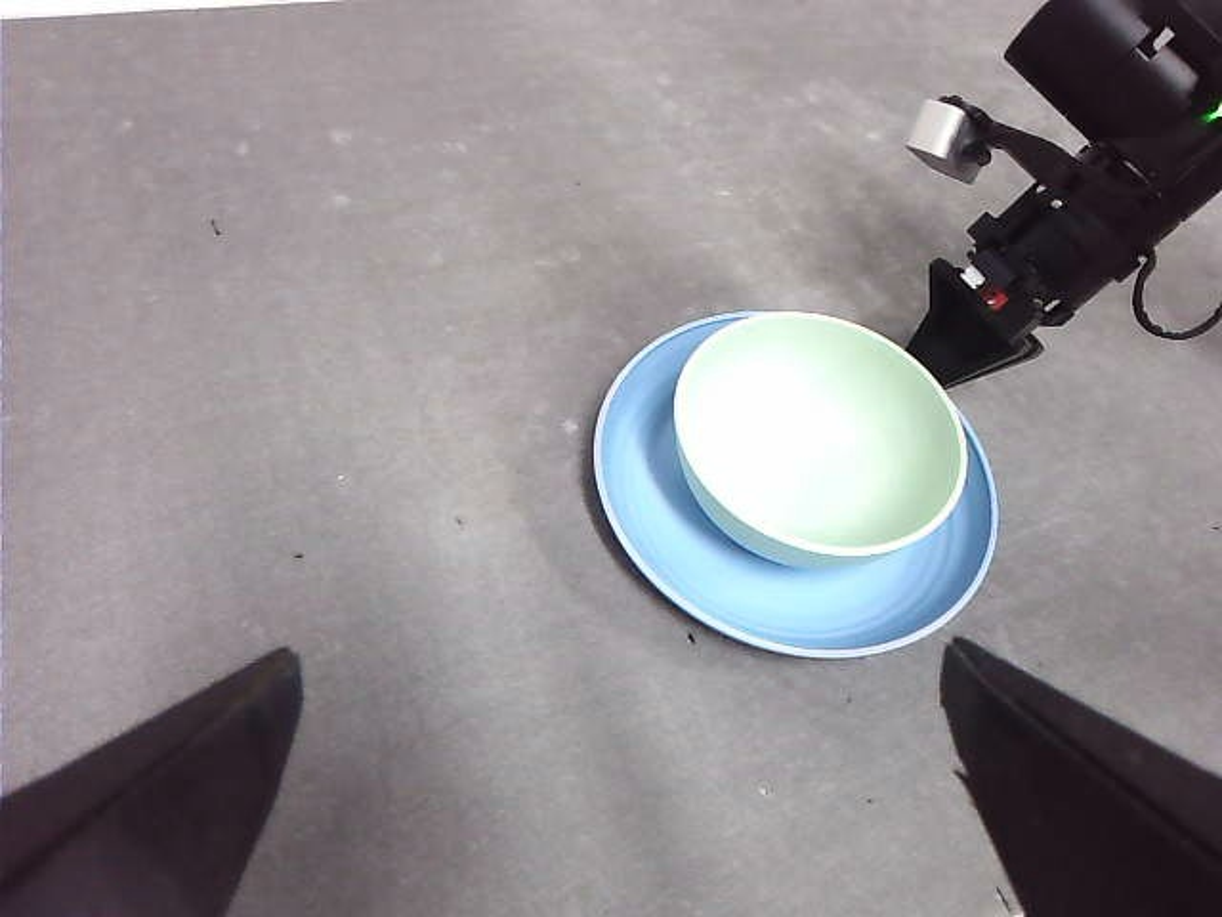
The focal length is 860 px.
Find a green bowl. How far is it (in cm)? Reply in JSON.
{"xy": [821, 440], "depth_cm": 45.1}
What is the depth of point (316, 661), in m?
0.362
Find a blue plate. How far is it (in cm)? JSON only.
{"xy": [871, 606], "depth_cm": 40.6}
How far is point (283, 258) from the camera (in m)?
0.512
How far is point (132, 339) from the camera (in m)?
0.455
